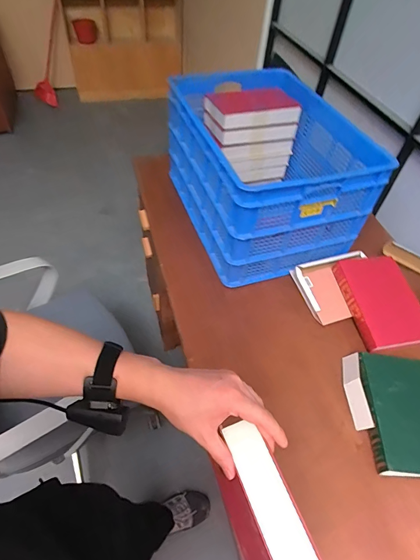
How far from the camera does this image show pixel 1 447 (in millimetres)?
822

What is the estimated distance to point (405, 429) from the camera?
75.9 centimetres

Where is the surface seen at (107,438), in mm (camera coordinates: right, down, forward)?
(-463, 718, 1559)

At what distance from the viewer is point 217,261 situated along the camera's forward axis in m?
1.106

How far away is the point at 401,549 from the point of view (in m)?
0.667

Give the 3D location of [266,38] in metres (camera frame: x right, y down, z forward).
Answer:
(0.332, -1.411, 2.013)

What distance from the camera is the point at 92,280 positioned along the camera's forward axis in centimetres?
254.5

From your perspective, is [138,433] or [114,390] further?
[138,433]

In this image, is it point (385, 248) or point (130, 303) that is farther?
point (130, 303)

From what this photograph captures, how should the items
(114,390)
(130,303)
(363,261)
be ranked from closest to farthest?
(114,390)
(363,261)
(130,303)

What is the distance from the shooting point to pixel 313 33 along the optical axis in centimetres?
152.1

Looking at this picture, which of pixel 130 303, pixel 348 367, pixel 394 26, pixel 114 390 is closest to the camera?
pixel 114 390

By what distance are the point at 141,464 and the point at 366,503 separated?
1.082m

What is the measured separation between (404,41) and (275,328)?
4.249 ft

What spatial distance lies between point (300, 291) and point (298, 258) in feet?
0.336

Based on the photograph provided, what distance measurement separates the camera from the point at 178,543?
134.8 centimetres

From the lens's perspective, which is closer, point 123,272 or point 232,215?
point 232,215

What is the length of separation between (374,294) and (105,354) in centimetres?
84.6

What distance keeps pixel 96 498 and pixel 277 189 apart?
2.496ft

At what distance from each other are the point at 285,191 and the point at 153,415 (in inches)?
49.65

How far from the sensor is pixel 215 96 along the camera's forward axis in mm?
1166

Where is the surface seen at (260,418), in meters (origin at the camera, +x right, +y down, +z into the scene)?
(0.057, 0.157, 0.390)

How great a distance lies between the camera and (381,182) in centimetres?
88.9
